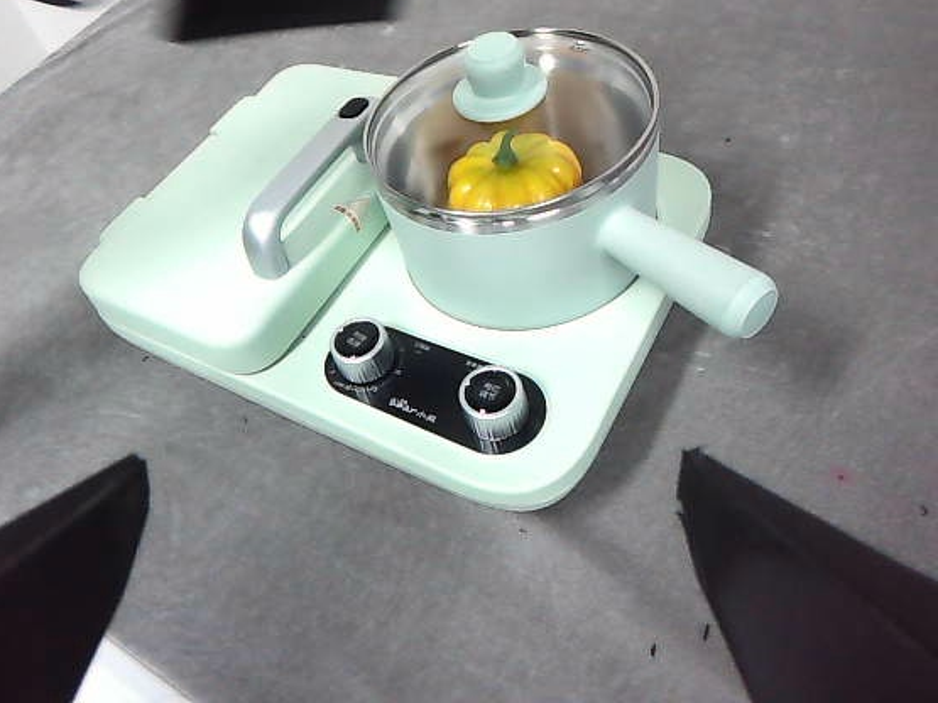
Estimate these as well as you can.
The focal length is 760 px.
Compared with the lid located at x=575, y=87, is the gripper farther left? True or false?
True.

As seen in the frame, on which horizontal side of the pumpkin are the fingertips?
Left.

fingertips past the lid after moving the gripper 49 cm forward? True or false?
True.

